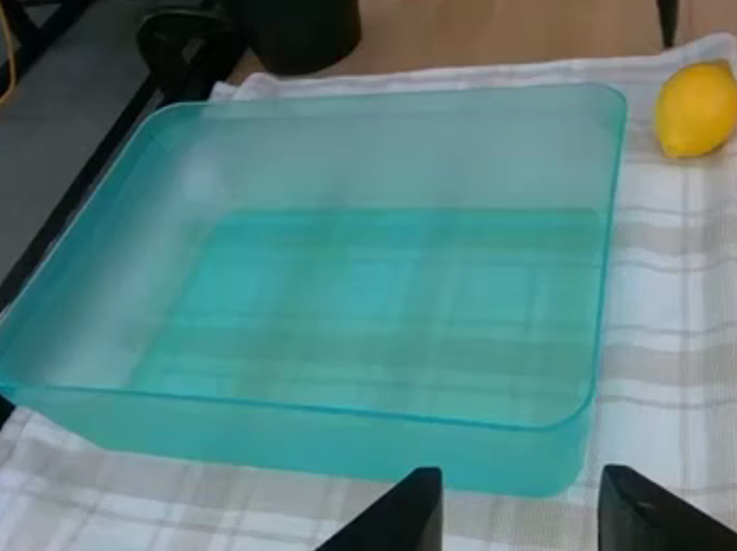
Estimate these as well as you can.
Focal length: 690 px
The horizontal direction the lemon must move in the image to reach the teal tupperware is left.
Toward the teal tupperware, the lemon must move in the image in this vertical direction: down.
